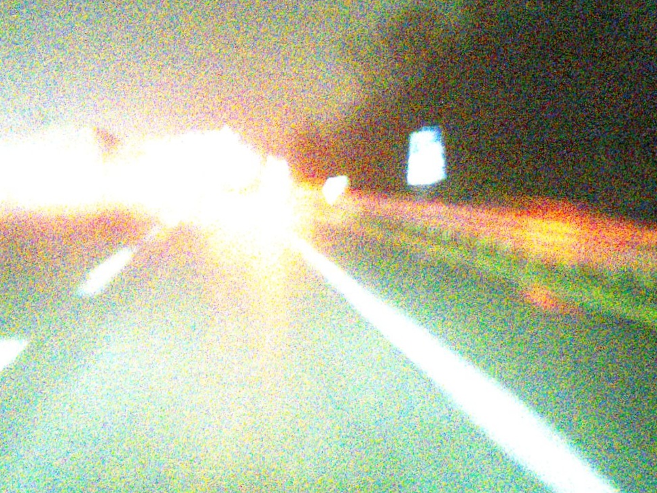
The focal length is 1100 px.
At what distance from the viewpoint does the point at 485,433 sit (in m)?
7.02

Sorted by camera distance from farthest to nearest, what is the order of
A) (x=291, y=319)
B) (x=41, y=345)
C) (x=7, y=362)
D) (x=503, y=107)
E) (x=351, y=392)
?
(x=503, y=107)
(x=291, y=319)
(x=41, y=345)
(x=7, y=362)
(x=351, y=392)

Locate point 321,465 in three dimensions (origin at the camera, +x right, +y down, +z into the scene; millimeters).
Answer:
(-42, 1140, 6115)

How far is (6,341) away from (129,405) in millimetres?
2964

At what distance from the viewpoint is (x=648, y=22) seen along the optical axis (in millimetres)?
27135

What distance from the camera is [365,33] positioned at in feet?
123

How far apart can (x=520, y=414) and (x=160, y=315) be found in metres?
5.88

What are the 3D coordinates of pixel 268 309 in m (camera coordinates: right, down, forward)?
(-0.72, 0.73, 13.29)

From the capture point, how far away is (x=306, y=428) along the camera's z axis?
22.8ft

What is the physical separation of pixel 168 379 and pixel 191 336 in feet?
7.08

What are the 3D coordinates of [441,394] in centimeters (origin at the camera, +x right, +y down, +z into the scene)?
(82, 103, 821)

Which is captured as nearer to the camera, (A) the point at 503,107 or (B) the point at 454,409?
(B) the point at 454,409

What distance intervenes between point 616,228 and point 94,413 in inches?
856

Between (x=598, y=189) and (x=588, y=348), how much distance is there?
60.8 feet

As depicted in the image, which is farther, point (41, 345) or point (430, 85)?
point (430, 85)

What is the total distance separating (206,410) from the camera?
7.42 m

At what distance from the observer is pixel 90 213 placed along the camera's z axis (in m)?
52.2

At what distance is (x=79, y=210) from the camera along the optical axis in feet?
171

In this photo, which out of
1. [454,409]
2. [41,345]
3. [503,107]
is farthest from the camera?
[503,107]

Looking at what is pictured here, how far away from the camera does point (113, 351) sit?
9805 mm

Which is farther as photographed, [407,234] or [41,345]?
[407,234]

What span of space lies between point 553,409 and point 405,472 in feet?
6.24

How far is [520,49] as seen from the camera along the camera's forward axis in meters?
37.1
